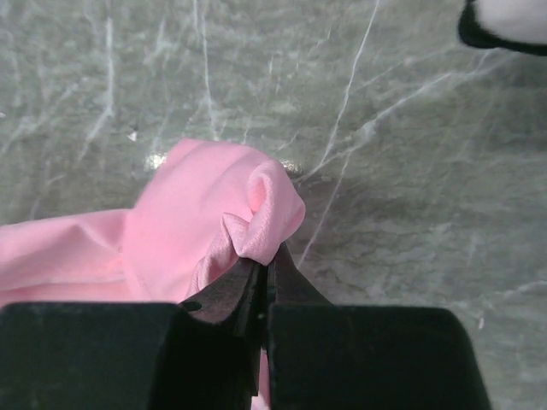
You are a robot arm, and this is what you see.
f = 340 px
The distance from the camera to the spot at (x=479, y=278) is 0.274 meters.
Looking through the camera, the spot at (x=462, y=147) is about 0.275 meters away.
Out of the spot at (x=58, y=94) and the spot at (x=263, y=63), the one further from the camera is the spot at (x=58, y=94).
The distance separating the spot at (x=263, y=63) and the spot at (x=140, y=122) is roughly 0.139 meters.
